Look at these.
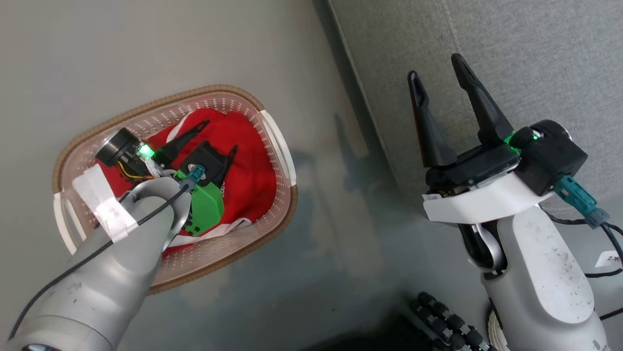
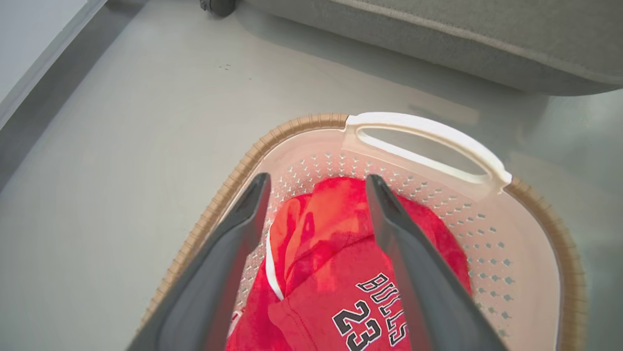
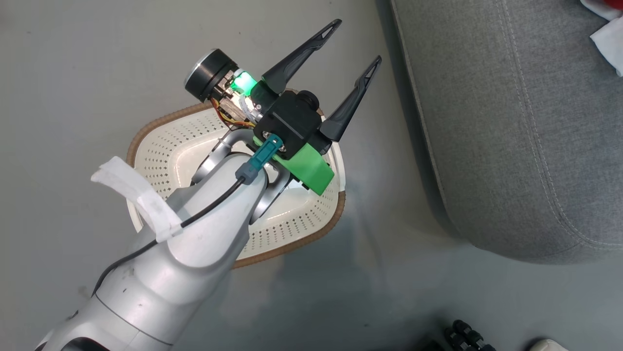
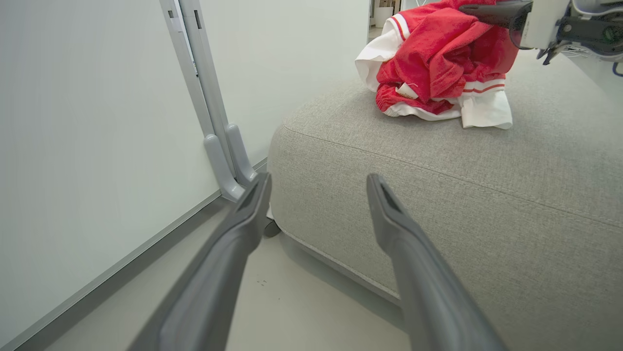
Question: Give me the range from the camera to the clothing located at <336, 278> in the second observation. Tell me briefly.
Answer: It's about 0.203 meters away.

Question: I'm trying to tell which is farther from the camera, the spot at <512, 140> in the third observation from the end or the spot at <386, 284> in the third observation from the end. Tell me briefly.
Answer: My answer is the spot at <512, 140> in the third observation from the end.

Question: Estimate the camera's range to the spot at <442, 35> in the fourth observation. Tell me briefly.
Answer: The depth is 0.255 meters.

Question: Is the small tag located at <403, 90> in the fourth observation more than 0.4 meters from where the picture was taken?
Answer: nope

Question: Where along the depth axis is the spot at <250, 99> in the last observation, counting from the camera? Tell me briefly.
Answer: Around 0.672 meters.

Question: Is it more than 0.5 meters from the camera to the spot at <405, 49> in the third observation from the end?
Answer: nope

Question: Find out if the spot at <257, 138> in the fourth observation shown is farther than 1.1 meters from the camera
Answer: nope

